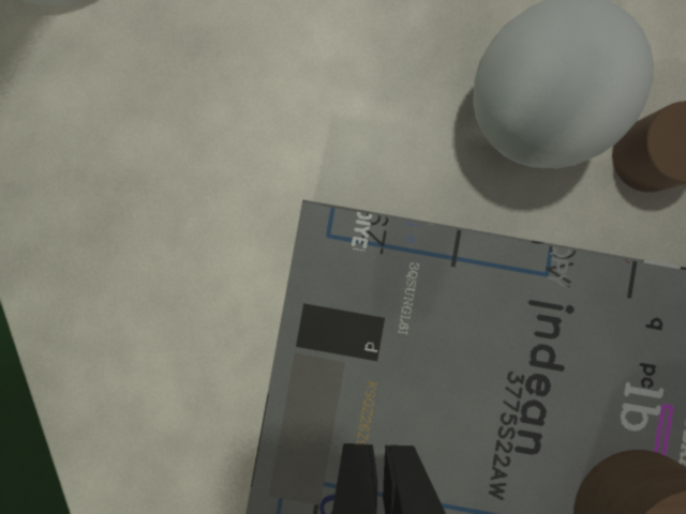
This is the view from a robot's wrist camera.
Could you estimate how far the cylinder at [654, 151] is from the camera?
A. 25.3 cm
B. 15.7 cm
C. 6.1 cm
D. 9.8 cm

B.

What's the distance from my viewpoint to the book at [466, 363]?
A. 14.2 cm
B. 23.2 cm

A.

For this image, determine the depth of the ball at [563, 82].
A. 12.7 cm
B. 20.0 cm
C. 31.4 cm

A.

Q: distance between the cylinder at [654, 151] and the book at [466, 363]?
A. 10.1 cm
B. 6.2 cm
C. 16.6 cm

A.

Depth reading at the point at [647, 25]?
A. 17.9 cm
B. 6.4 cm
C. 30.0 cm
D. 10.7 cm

A.

